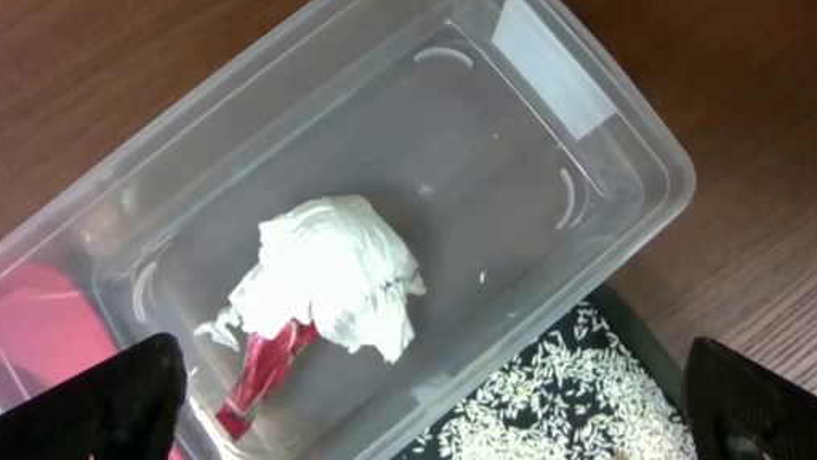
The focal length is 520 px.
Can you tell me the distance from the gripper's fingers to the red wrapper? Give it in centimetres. 23.7
